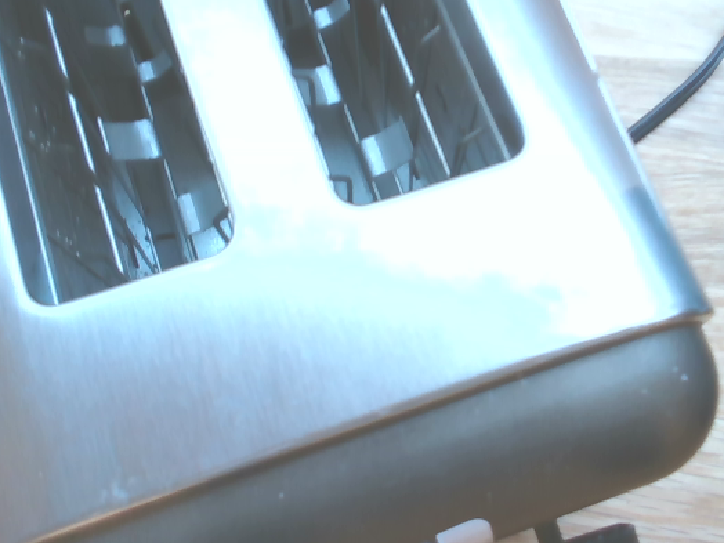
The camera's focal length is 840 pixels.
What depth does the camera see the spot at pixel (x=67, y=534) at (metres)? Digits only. 0.144
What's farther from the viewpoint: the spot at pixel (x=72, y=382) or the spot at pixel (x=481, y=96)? spot at pixel (x=481, y=96)
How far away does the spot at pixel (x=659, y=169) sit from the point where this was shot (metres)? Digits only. 0.349
